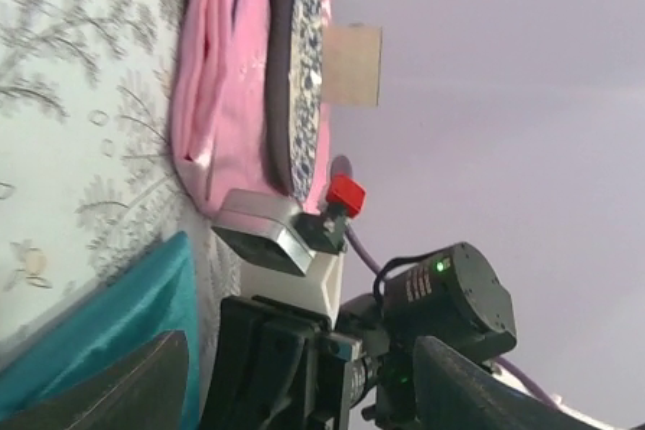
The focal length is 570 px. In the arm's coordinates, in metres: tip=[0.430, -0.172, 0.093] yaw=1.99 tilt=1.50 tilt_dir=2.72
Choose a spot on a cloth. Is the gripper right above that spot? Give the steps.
Cloth: pixel (217, 111)
Spot straight below the gripper: (46, 336)
Offset right in the image ~ 0.105 m
Offset up in the image ~ 0.074 m
Image right, in the arm's axes = (cos(yaw), sin(yaw)) = (cos(1.99), sin(1.99)) = (-0.407, 0.913)
Image up, in the arm's axes = (-sin(yaw), cos(yaw)) = (-0.913, -0.407)
Move = offset right * image right + offset up * image up = 0.105 * (-0.407, 0.913) + 0.074 * (-0.913, -0.407) = (-0.110, 0.066) m
Target = tip + move = (0.430, -0.172) + (-0.110, 0.066) = (0.320, -0.106) m
Distance to move = sqrt((-0.110)**2 + 0.066**2) = 0.128 m
Lined up (within 0.02 m)? 0.128 >= 0.02, so no
